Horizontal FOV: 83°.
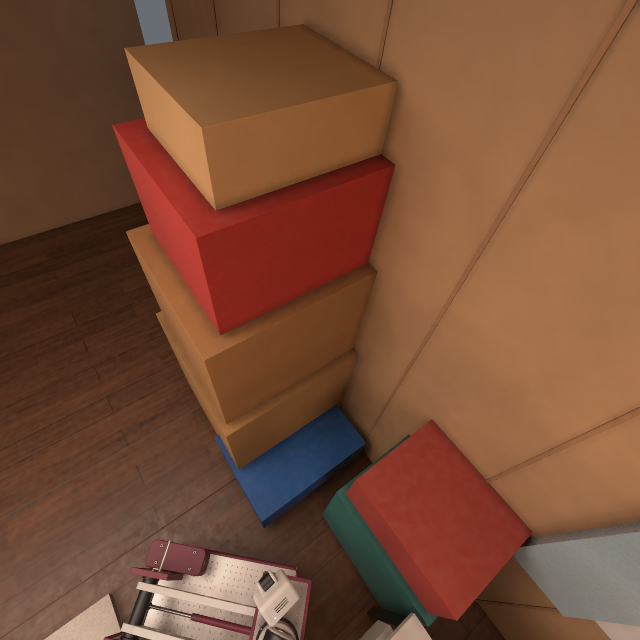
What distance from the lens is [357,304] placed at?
1.631 meters

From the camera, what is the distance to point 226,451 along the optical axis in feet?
7.351

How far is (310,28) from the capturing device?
3.977ft

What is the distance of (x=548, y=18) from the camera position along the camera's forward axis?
69.7cm

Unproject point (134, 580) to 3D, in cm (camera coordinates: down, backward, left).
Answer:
(150.7, -208.9, 107.3)

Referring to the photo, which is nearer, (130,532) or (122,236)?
(130,532)

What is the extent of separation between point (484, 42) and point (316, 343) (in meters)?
1.190

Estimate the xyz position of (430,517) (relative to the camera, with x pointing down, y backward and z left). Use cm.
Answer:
(78.5, -143.5, -43.9)

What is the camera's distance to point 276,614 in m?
1.036

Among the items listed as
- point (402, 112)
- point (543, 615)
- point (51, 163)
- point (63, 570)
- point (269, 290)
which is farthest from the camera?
point (51, 163)

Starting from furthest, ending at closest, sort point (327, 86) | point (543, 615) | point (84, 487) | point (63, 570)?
1. point (84, 487)
2. point (63, 570)
3. point (543, 615)
4. point (327, 86)

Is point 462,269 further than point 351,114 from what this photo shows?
Yes

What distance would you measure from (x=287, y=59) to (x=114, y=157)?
3231 millimetres

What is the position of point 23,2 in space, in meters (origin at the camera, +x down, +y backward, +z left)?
(-2.188, -2.488, 2.043)

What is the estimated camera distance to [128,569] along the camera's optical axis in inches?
83.31

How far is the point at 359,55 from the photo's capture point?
3.611 feet

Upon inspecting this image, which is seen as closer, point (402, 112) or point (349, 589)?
point (402, 112)

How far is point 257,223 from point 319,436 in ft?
5.590

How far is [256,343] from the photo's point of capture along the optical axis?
133.3cm

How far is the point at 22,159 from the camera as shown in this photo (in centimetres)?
309.8

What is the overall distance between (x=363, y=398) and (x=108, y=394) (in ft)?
6.301

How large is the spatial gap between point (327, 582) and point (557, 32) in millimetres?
2616

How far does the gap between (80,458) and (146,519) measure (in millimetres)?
639
